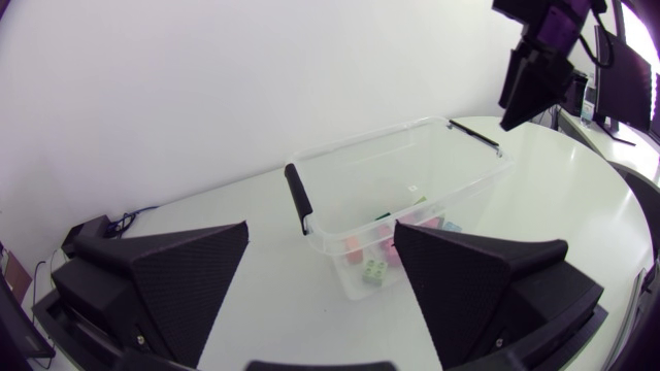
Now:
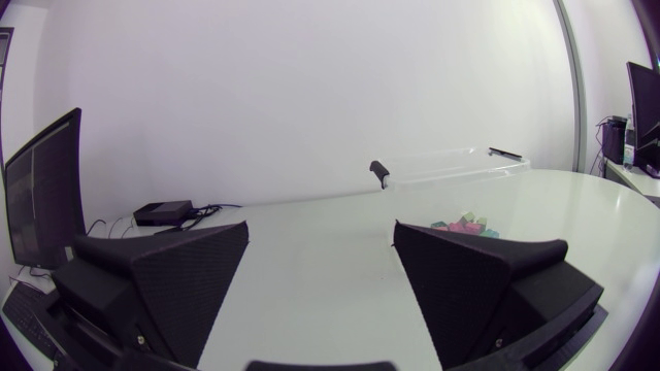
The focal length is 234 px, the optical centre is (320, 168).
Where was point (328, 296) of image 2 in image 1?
[269, 343]
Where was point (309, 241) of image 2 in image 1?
hidden
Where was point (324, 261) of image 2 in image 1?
[254, 289]
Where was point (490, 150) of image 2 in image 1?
[449, 124]
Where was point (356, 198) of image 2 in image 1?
[279, 175]
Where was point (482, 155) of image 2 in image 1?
[437, 127]
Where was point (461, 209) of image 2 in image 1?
hidden
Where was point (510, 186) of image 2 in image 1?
[484, 189]
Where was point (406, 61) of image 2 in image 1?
out of view
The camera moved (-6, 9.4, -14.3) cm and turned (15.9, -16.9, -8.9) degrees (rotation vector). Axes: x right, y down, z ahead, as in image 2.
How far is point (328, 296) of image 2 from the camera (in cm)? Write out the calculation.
Match in image 1: (269, 343)
Lens distortion: too large to triangulate
Depth by eye ≈ 34.0 cm
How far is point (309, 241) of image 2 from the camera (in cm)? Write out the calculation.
Match in image 1: hidden, so can't triangulate
Depth by eye ≈ 52.9 cm
